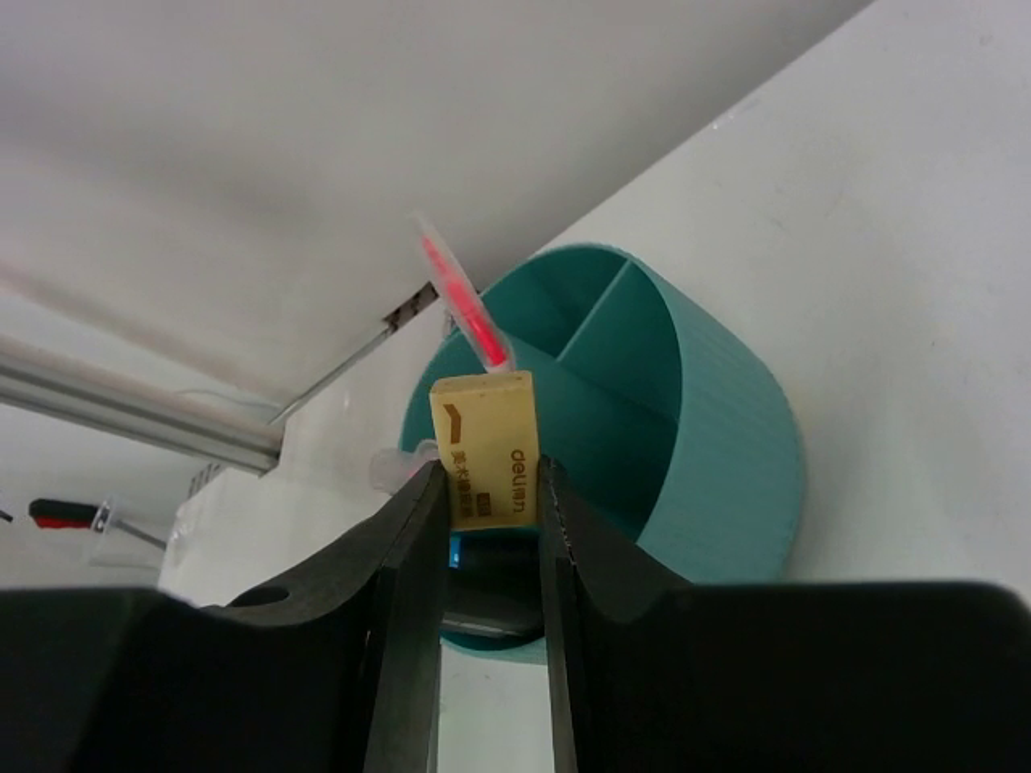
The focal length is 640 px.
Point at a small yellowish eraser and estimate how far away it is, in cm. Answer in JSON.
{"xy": [485, 414], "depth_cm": 13.6}
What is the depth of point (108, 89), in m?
0.376
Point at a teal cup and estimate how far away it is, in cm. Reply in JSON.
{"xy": [703, 414], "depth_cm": 17.8}
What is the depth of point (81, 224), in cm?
47.3
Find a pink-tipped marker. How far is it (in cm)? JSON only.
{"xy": [474, 321], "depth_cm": 19.2}
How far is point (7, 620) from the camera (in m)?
0.033
